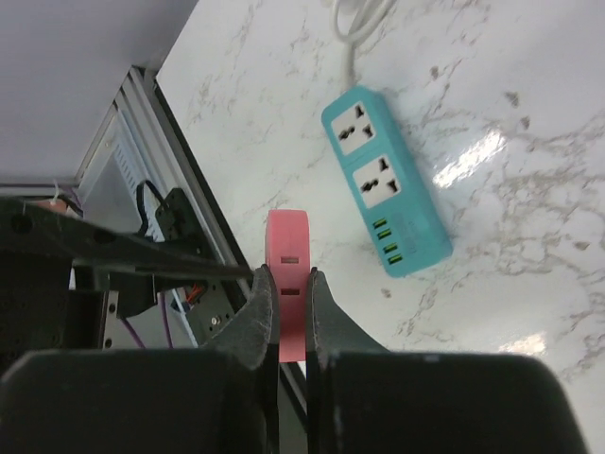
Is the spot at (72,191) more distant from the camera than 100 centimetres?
No
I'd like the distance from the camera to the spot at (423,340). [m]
It's about 0.317 metres away.
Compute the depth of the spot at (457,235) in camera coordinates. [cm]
29.4 centimetres, roughly.
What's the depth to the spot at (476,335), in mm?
About 290 millimetres.
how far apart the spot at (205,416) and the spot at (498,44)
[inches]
About 12.4 inches apart.
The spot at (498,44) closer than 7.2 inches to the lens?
No
